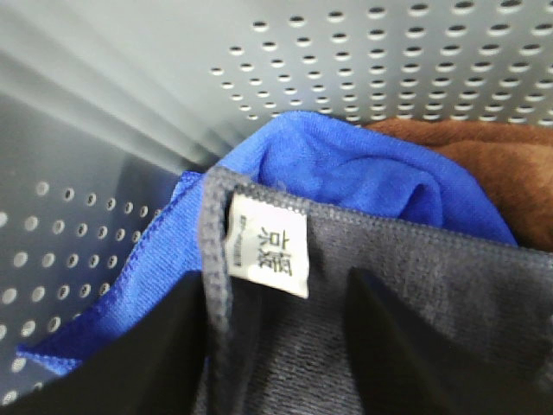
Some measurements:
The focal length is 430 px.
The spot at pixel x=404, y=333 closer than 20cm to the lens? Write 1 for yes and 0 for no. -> 1
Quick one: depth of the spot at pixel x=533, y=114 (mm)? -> 148mm
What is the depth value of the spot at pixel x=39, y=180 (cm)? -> 12.1cm
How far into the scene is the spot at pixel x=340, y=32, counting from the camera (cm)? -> 11.6cm
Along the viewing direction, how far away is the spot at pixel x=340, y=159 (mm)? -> 162mm
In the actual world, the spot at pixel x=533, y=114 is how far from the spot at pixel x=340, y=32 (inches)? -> 3.2in
